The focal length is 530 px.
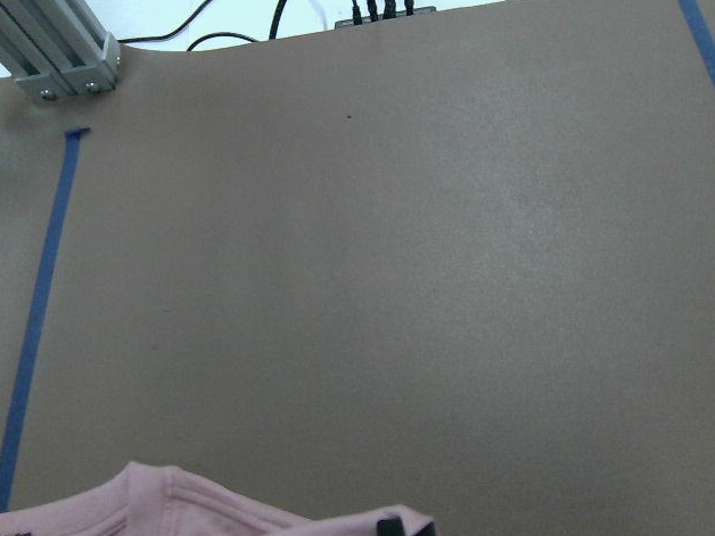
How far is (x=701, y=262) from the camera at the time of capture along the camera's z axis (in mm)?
258

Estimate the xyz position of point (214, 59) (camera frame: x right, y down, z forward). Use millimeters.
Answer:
(-100, -146, 368)

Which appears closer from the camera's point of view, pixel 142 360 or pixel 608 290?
pixel 608 290

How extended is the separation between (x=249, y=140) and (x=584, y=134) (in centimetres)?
20.0

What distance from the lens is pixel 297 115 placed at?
13.23 inches

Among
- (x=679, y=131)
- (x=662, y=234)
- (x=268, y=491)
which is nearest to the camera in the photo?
(x=268, y=491)

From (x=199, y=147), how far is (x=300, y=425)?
18.9 centimetres

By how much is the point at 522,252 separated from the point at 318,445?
0.142 meters

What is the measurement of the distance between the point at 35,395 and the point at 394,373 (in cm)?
19.1

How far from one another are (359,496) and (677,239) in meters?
0.201

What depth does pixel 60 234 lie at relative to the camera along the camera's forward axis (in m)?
0.323

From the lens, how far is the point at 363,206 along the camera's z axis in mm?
301

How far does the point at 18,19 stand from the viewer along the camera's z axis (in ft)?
1.015

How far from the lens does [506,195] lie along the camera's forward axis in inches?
11.41

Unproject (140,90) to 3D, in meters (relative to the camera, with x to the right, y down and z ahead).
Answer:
(-0.150, -0.123, 0.365)

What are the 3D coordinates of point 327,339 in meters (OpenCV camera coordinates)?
(-0.015, 0.037, 0.269)

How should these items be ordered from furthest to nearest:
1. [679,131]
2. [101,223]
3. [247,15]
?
[247,15] > [101,223] > [679,131]

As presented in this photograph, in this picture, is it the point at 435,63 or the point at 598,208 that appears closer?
the point at 598,208

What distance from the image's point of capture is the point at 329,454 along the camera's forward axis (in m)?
0.246

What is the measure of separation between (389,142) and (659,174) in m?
0.149

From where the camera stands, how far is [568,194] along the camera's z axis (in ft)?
0.933

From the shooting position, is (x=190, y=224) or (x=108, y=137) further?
(x=108, y=137)

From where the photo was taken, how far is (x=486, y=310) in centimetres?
26.4
